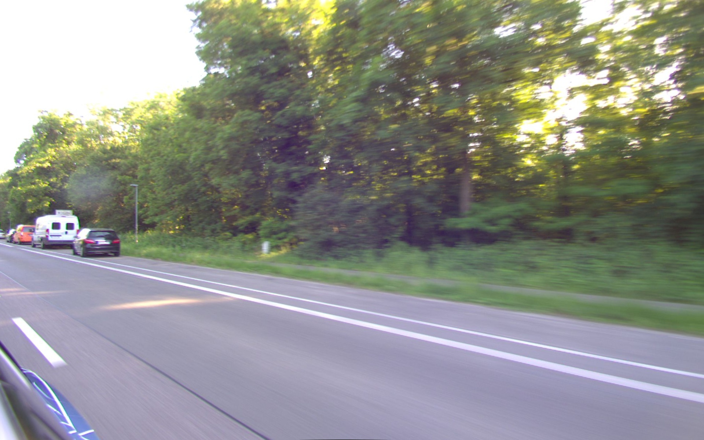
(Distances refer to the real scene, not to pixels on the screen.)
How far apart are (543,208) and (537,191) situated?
3.01 ft

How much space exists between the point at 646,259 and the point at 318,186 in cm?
1308

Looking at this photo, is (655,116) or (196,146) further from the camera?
(196,146)

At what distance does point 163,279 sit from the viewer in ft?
36.4

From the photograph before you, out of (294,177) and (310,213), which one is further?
(294,177)

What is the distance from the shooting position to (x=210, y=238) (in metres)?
24.2

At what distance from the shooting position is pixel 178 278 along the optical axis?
11.3 meters

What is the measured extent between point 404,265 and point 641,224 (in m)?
7.36

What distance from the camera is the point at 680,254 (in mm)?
9899

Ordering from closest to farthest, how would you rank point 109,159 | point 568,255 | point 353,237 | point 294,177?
point 568,255, point 353,237, point 294,177, point 109,159

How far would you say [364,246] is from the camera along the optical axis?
1657cm

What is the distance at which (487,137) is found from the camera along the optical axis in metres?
13.2

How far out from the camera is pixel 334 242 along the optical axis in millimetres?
19075

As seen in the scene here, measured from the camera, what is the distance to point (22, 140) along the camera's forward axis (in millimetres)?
64655

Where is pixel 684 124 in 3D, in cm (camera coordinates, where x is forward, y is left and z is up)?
(1086, -1004, 273)

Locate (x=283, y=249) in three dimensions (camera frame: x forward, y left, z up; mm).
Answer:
(20210, 3451, -1640)

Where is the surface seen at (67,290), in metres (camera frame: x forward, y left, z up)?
(8.76, 6.69, -1.68)

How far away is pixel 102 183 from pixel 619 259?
137ft

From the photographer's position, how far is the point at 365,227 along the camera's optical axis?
1614 cm

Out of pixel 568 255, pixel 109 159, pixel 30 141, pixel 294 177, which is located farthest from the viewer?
pixel 30 141

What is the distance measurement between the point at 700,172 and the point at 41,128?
7395 centimetres

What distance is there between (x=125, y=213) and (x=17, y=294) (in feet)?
104
